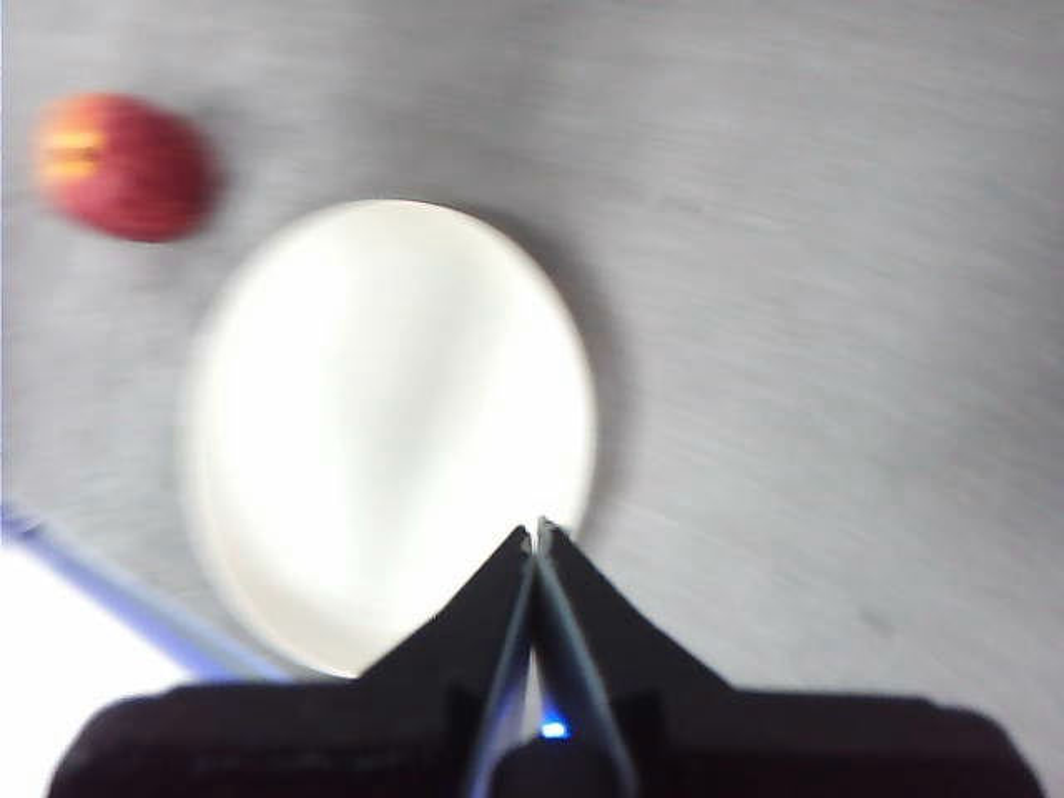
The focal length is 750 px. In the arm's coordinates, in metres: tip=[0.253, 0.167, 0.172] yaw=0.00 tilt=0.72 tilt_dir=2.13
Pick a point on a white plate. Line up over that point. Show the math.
White plate: pixel (389, 403)
Going straight down, the gripper lands at: (722, 555)
Offset right in the picture ≈ -0.148 m
Offset up in the picture ≈ 0.067 m
Picture right, in the arm's axes = (cos(yaw), sin(yaw)) = (cos(0.00), sin(0.00)) = (1.000, 0.000)
Picture up, in the arm's axes = (-sin(yaw), cos(yaw)) = (0.000, 1.000)
Move = offset right · picture right + offset up · picture up = -0.148 · (1.000, 0.000) + 0.067 · (0.000, 1.000) = (-0.148, 0.067) m
New position = tip + move = (0.253, 0.167) + (-0.148, 0.067) = (0.105, 0.234) m
Distance to move = √((-0.148)² + 0.067²) = 0.162 m
Already lined up (within 0.02 m)? 0.162 ≥ 0.02, so no
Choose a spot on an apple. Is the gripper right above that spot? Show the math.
Apple: pixel (123, 165)
Going straight down, the gripper lands at: (722, 555)
Offset right in the picture ≈ -0.262 m
Offset up in the picture ≈ 0.177 m
Picture right, in the arm's axes = (cos(yaw), sin(yaw)) = (cos(0.00), sin(0.00)) = (1.000, 0.000)
Picture up, in the arm's axes = (-sin(yaw), cos(yaw)) = (0.000, 1.000)
Move = offset right · picture right + offset up · picture up = -0.262 · (1.000, 0.000) + 0.177 · (0.000, 1.000) = (-0.262, 0.177) m
New position = tip + move = (0.253, 0.167) + (-0.262, 0.177) = (-0.009, 0.344) m
Distance to move = √((-0.262)² + 0.177²) = 0.316 m
Lined up (within 0.02 m)? 0.316 ≥ 0.02, so no
